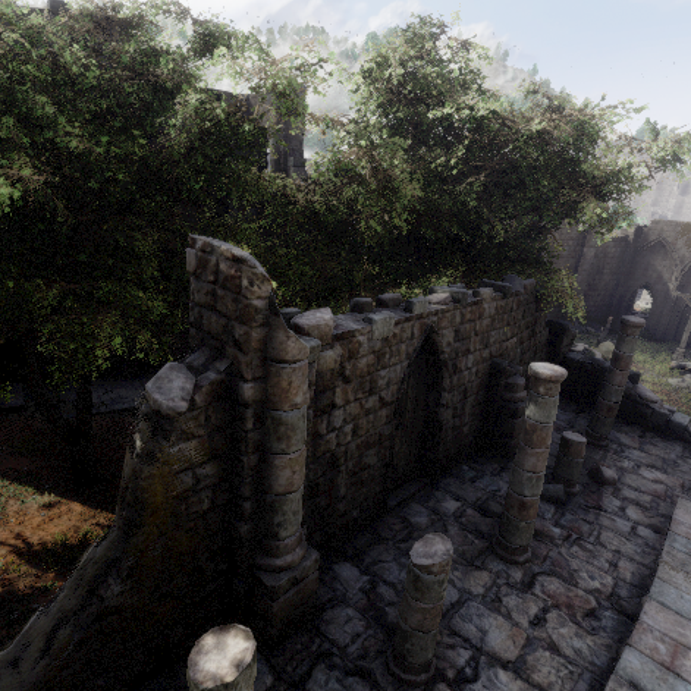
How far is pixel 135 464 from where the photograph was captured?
5.58 metres

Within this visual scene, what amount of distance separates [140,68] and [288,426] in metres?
7.89

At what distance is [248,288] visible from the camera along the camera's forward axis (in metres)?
5.38

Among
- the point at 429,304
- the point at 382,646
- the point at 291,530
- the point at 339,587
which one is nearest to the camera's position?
the point at 291,530

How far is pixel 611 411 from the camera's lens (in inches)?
563

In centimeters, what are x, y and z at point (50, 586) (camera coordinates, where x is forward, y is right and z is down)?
(884, -573, 467)

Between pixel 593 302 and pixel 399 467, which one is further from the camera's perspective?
pixel 593 302

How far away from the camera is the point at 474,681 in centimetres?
707

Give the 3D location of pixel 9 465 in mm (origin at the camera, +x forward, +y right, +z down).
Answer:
(12401, -9204, 3291)

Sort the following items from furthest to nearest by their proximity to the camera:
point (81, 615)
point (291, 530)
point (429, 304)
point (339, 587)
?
point (429, 304) → point (339, 587) → point (291, 530) → point (81, 615)

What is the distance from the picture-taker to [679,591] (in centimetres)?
871

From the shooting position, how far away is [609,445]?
14.9 meters

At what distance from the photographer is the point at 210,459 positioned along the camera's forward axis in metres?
6.08

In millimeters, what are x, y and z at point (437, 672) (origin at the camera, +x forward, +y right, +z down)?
(7128, 1365, 4898)

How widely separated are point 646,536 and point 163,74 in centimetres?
1406

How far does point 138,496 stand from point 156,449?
2.44 ft

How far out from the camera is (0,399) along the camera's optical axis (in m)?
15.5

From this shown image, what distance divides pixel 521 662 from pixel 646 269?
4290cm

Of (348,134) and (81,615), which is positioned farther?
(348,134)

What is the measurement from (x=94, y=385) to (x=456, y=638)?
1598 centimetres

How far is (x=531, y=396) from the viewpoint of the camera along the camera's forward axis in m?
8.60

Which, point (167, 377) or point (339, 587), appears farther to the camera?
point (339, 587)

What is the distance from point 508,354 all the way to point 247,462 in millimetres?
9725
